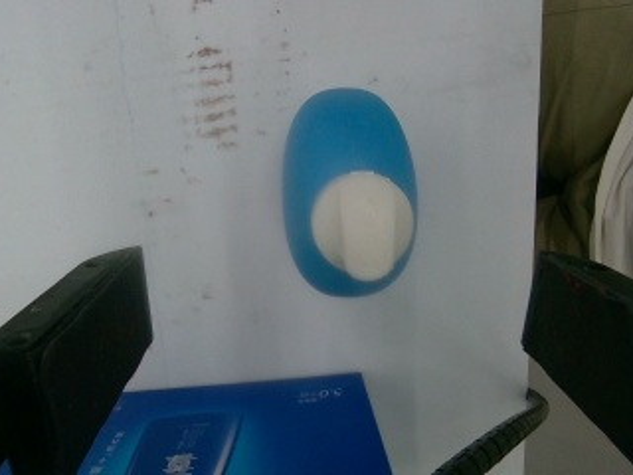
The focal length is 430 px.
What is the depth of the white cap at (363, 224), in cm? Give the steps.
Actual size ≈ 3.2 cm
Edges: (326, 187), (398, 258)
Apparent size = √((398 − 326)² + (258 − 187)²) = 101 px
Distance = focal length × actual size ÷ apparent size = 430 × 3.2 ÷ 101 = 13.6 cm
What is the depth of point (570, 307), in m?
0.082
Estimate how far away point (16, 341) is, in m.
0.061
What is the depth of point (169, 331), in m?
0.339
